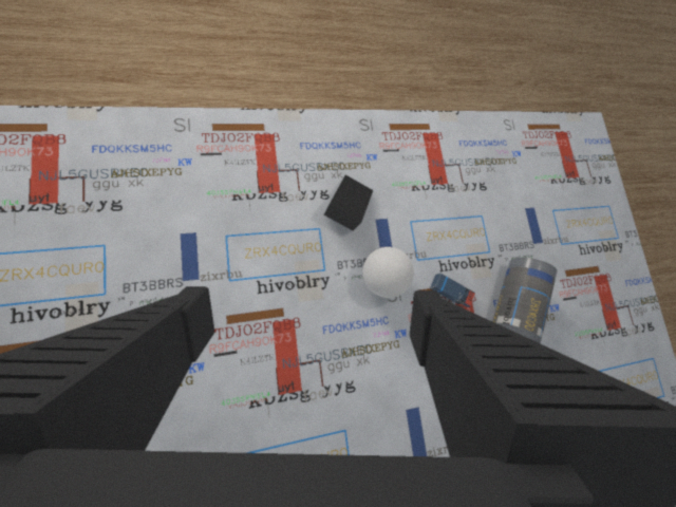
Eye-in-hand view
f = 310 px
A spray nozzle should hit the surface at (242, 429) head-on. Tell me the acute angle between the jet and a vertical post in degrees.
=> 0 degrees.
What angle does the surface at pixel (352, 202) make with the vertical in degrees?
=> 59 degrees.
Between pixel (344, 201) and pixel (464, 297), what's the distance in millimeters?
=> 219 mm.
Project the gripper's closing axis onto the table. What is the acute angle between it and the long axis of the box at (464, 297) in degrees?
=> 26 degrees.
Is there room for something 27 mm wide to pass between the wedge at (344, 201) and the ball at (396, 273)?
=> Yes.
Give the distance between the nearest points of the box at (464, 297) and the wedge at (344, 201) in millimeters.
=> 138 mm.
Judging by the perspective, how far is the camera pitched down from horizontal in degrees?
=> 74 degrees.
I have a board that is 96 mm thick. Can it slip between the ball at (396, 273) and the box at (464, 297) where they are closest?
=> No.
